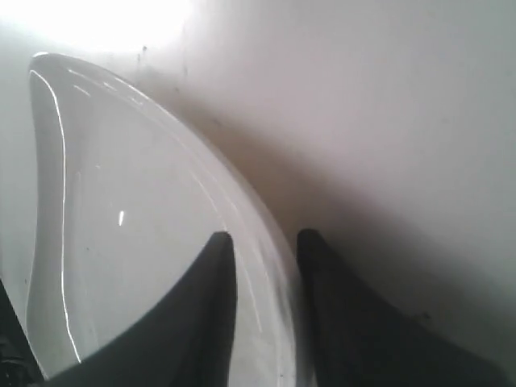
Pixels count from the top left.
The lateral offset of the white plate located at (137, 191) from the gripper fingertips is 5 centimetres to the left.
Measured from the camera, the white plate is 17 centimetres away.
